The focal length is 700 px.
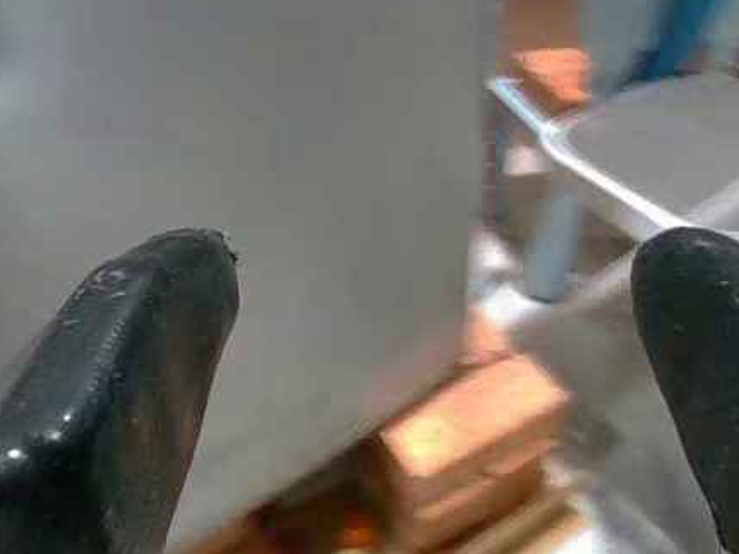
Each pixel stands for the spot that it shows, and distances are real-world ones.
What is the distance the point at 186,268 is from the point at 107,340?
0.059 ft

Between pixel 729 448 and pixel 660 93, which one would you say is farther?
pixel 660 93

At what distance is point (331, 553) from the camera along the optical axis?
35.35 inches

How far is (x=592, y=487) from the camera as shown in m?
0.95

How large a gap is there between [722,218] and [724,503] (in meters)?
0.64

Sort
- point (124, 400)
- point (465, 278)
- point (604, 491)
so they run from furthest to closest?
point (604, 491), point (465, 278), point (124, 400)

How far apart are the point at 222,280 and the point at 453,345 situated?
2.404 feet

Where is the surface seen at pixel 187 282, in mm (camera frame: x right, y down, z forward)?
(-22, 1, 84)

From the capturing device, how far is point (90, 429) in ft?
0.20

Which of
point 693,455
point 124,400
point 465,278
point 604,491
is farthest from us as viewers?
point 604,491

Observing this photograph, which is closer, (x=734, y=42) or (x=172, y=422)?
(x=172, y=422)

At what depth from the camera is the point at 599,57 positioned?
0.93m

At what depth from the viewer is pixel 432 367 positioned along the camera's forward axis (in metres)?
0.81

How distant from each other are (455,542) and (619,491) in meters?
0.25

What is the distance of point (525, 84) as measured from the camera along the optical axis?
117.5 centimetres

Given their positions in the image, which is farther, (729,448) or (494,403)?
(494,403)

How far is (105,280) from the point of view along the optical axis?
3.10 inches

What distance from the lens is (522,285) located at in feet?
4.07

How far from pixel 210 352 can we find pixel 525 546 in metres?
0.89

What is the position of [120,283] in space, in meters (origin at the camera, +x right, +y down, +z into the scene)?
(-0.027, 0.001, 0.077)

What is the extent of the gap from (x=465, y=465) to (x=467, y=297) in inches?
7.55

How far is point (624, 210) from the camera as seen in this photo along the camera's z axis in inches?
30.36

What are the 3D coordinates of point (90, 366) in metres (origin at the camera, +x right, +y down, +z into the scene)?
(-0.026, 0.008, 0.066)
